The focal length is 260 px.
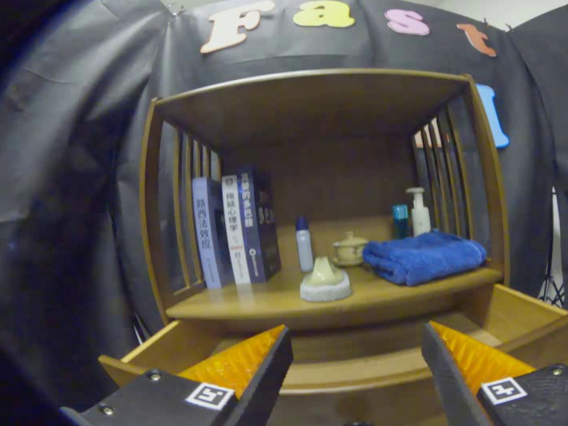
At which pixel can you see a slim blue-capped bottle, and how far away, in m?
(304, 243), 0.573 m

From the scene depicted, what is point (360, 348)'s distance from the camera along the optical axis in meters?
0.351

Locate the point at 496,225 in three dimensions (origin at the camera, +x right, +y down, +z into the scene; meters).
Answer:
(0.316, 0.017, 0.298)

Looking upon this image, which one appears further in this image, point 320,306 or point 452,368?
point 320,306

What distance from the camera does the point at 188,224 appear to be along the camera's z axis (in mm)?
506

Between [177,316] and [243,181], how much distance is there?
31.9cm

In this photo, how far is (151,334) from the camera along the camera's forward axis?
65.1 centimetres

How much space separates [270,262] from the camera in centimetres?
56.7

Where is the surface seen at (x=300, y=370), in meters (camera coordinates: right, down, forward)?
(0.007, 0.261, 0.318)

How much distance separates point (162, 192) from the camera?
724 mm

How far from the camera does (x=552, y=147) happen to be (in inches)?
23.82

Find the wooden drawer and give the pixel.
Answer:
(535, 331)

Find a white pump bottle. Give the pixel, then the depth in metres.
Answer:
(419, 211), 0.556 metres

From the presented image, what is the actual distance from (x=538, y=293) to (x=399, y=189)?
82.0 cm

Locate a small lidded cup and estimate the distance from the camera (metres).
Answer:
(349, 249), 0.540 metres

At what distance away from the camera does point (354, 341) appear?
1.250 ft

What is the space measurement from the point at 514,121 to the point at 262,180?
93.6 cm

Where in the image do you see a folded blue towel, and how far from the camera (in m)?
(431, 257), 0.331 m

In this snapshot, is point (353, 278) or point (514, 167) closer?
point (353, 278)

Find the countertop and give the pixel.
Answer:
(256, 299)

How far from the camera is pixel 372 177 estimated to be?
0.664 metres

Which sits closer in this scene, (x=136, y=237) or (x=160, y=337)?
(x=160, y=337)

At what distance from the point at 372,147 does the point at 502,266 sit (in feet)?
1.630
